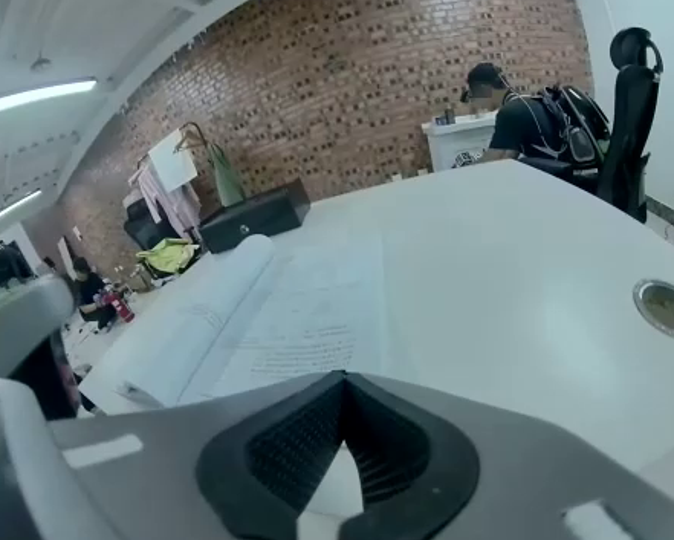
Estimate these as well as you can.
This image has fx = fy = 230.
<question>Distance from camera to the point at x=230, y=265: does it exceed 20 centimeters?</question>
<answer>yes</answer>
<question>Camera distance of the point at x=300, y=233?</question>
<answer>Along the camera's viewing axis, the point at x=300, y=233 is 44.0 centimeters out.</answer>
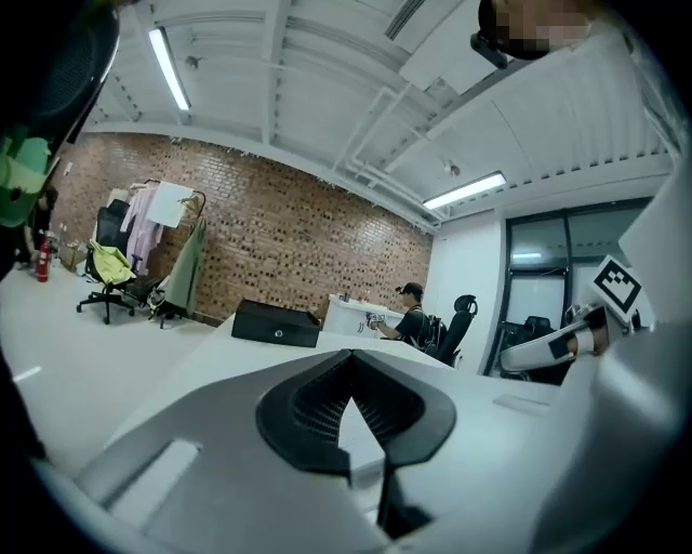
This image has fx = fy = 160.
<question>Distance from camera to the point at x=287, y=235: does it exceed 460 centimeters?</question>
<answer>no</answer>
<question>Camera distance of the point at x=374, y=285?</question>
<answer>Along the camera's viewing axis, the point at x=374, y=285 is 257.2 centimeters out.</answer>
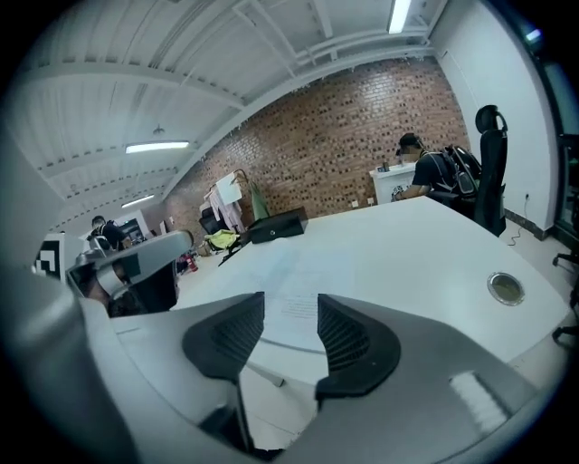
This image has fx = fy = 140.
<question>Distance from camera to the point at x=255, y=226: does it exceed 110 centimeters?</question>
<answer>no</answer>
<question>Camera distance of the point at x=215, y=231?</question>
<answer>Along the camera's viewing axis, the point at x=215, y=231 is 241.5 centimeters out.</answer>
